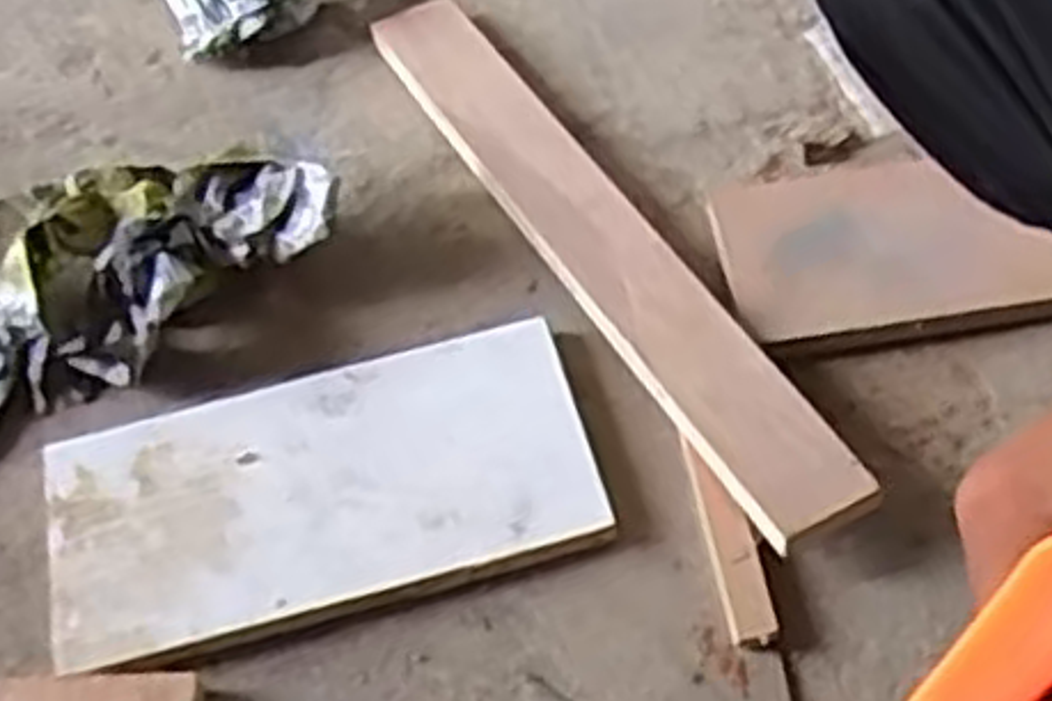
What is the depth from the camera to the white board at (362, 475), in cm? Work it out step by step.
Edge pixels: (46, 574), (587, 427)
Real size parallel to the image plane ≈ 28.5 cm
Size in pixels = √((587 − 46)² + (574 − 427)²) = 561 px
Focal length ≈ 1390 px
Depth = focal length × real size ÷ size in pixels = 1390 × 28.5 ÷ 561 = 70.6 cm
